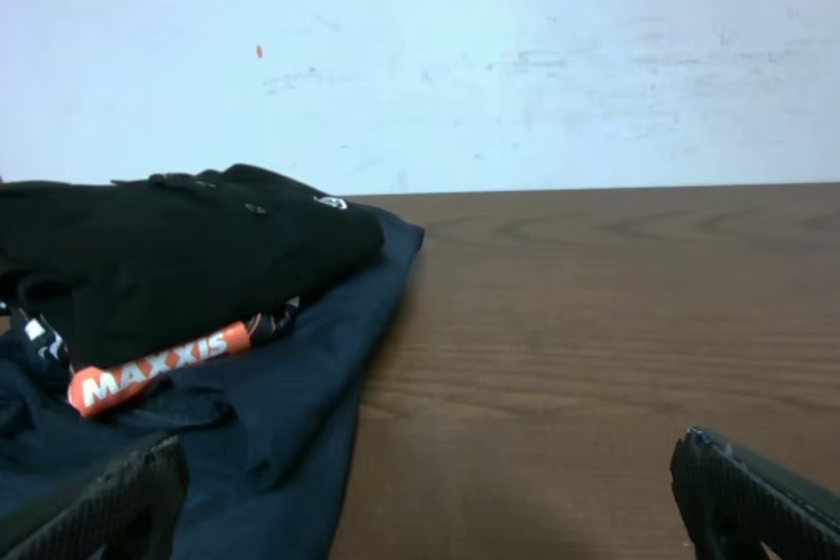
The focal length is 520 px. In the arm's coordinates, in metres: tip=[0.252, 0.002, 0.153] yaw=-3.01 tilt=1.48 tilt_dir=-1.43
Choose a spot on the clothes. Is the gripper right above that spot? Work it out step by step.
Clothes: at (159, 258)
Going straight down, the gripper lands: below the picture
Error right in the picture ~ -0.136 m
Error up in the picture ~ 0.158 m
Picture right, in the arm's axes = (cos(yaw), sin(yaw)) = (cos(-3.01), sin(-3.01)) = (-0.991, -0.131)
Picture up, in the arm's axes = (-sin(yaw), cos(yaw)) = (0.131, -0.991)
Move = error right * picture right + error up * picture up = -0.136 * (-0.991, -0.131) + 0.158 * (0.131, -0.991) = (0.155, -0.139) m
Goal = tip + move = (0.252, 0.002) + (0.155, -0.139) = (0.407, -0.137) m
Distance to move = sqrt(0.155**2 + (-0.139)**2) = 0.208 m
Lined up (within 0.02 m)? 0.208 >= 0.02, so no
